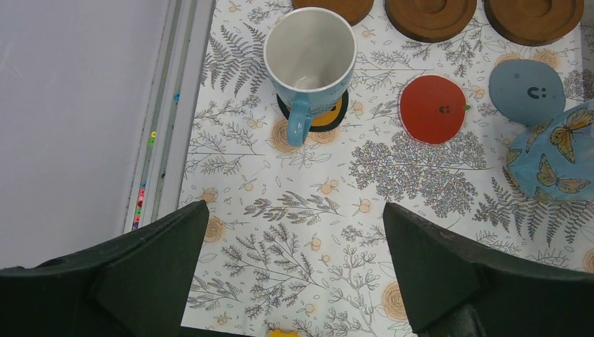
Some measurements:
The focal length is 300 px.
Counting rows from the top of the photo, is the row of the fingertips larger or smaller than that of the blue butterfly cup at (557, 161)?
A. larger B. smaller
A. larger
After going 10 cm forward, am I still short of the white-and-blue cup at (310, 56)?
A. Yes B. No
A. Yes
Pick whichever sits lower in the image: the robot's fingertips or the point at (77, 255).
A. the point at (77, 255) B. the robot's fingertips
A. the point at (77, 255)
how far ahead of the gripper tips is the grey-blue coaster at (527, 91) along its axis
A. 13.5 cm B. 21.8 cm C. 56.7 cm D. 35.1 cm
B. 21.8 cm
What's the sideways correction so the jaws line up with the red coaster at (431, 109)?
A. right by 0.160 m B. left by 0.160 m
A. right by 0.160 m
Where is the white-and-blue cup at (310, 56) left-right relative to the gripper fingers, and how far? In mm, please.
Right by 15 mm
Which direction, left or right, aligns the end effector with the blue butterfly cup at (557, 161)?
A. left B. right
B. right
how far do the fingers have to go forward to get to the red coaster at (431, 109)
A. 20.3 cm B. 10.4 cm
A. 20.3 cm
